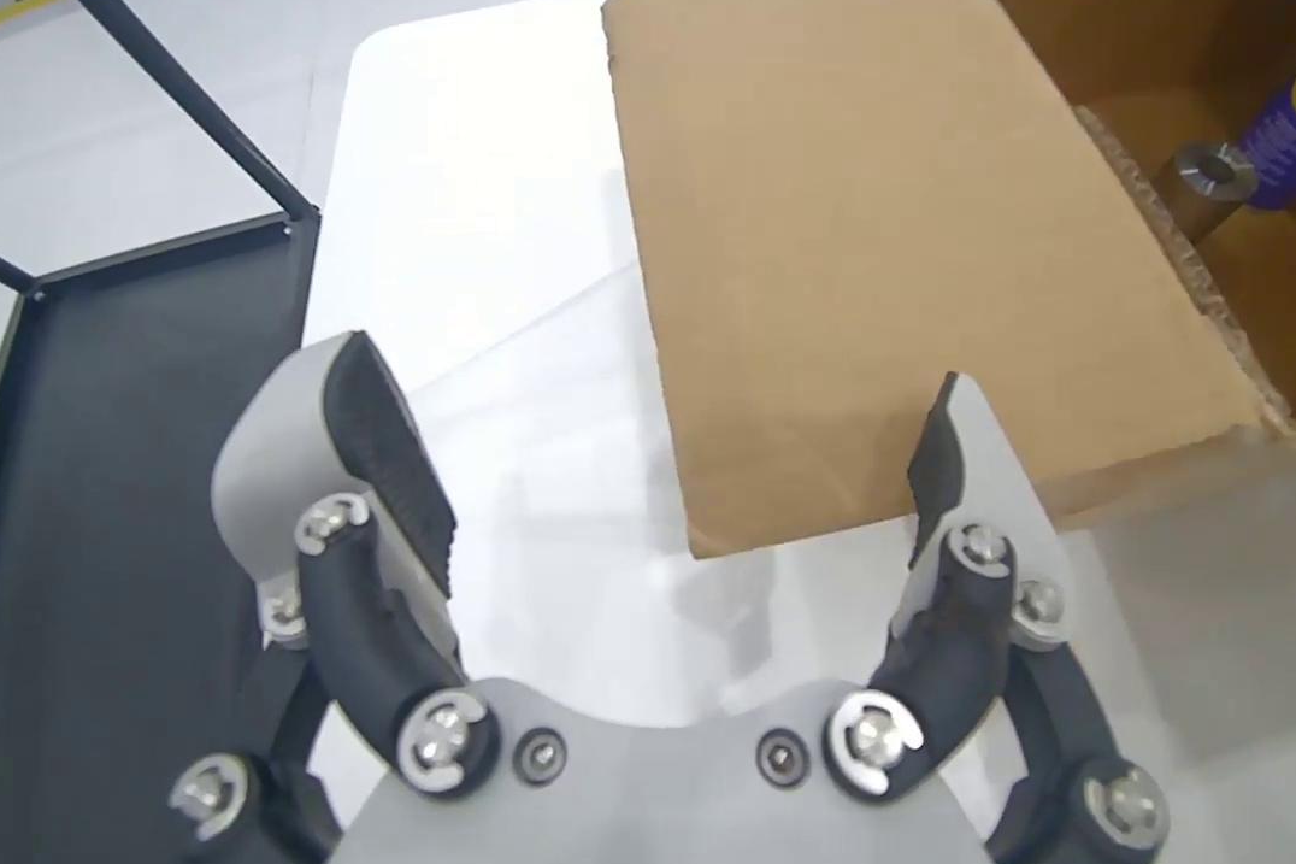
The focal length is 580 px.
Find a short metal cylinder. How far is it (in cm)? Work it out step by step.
Pixel: (1203, 181)
Edge pixels: (1177, 152), (1230, 214)
Apparent size = sqrt((1230 - 1177)**2 + (214 - 152)**2) = 82 px
Physical size ~ 3.7 cm
Distance = focal length * physical size / apparent size = 580 * 3.7 / 82 = 26.2 cm
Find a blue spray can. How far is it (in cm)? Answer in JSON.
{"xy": [1283, 151], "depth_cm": 25.8}
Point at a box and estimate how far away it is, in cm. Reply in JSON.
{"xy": [897, 106], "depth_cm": 15.3}
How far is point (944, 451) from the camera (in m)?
0.104
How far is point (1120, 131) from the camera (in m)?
0.320
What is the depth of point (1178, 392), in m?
0.115
